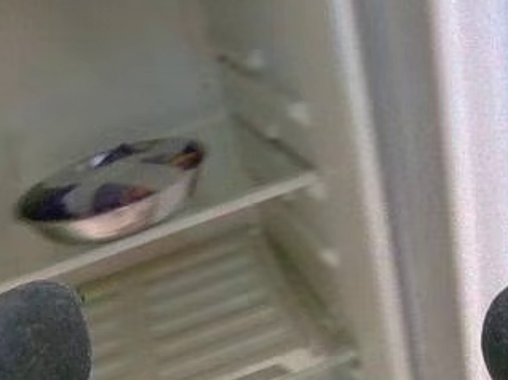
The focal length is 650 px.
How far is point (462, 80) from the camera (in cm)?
28.5
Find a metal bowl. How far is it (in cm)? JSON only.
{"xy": [82, 211], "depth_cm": 49.0}
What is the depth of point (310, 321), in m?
0.627
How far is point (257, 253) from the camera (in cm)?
74.5
